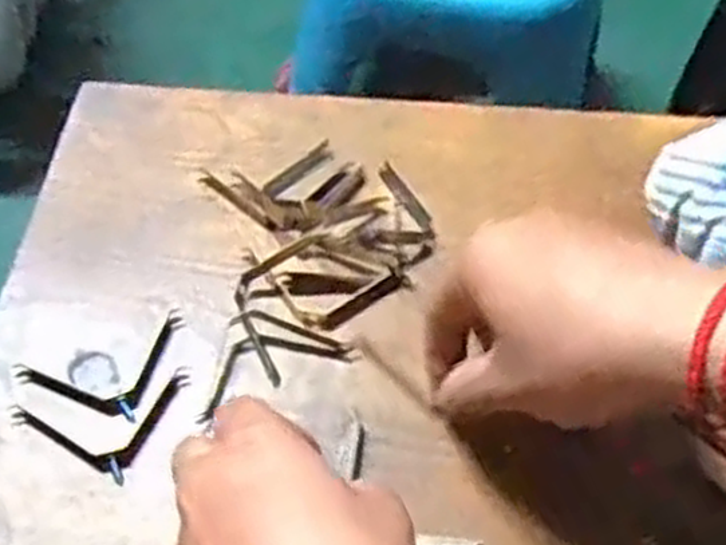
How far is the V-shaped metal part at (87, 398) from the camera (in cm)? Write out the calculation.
Endpoints: (14, 376), (182, 318)
Real size ≈ 8.0 cm
Apparent size = √((182 - 14)² + (376 - 318)²) = 178 px
Focal length ≈ 1050 px
Distance = focal length · real size / apparent size = 1050 · 8.0 / 178 = 47.2 cm
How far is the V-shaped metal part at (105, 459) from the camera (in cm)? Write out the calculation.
Endpoints: (12, 407), (124, 475)
Real size ≈ 5.8 cm
Apparent size = √((124 - 12)² + (475 - 407)²) = 131 px
Distance = focal length · real size / apparent size = 1050 · 5.8 / 131 = 46.5 cm
